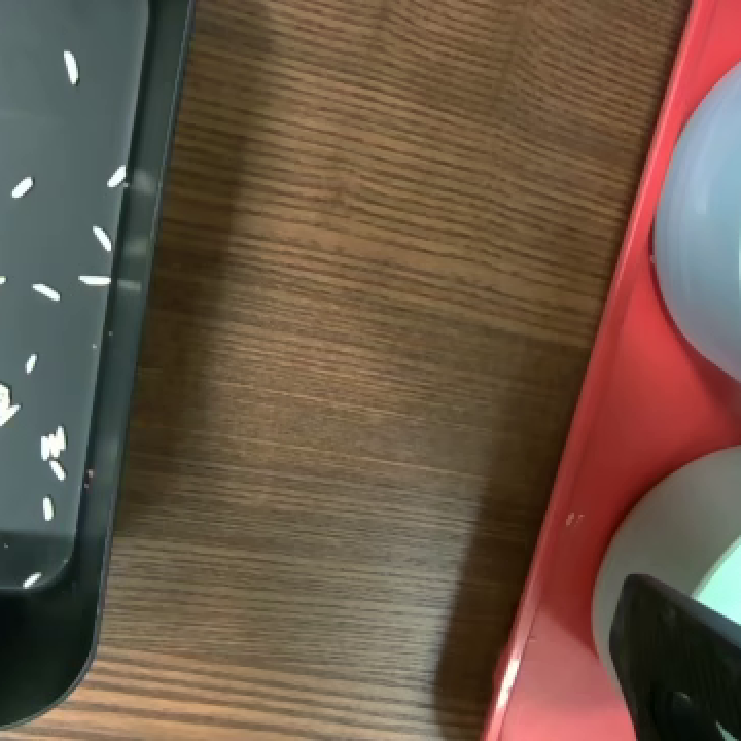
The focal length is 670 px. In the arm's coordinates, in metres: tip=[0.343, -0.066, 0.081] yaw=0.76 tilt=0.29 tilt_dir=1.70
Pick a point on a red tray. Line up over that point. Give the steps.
Red tray: pixel (661, 412)
Where the gripper would land: (233, 422)
Offset right in the picture ≈ 0.134 m
Offset up in the picture ≈ -0.002 m
Picture right, in the arm's axes = (cos(yaw), sin(yaw)) = (cos(0.76), sin(0.76)) = (0.725, 0.689)
Picture up, in the arm's axes = (-sin(yaw), cos(yaw)) = (-0.689, 0.725)
Move = offset right × picture right + offset up × picture up = 0.134 × (0.725, 0.689) + (-0.002) × (-0.689, 0.725) = (0.099, 0.091) m
Goal = tip + move = (0.343, -0.066) + (0.099, 0.091) = (0.442, 0.025) m
Length of the move = √(0.099² + 0.091²) = 0.134 m
Already lined up (within 0.02 m)? 0.134 ≥ 0.02, so no
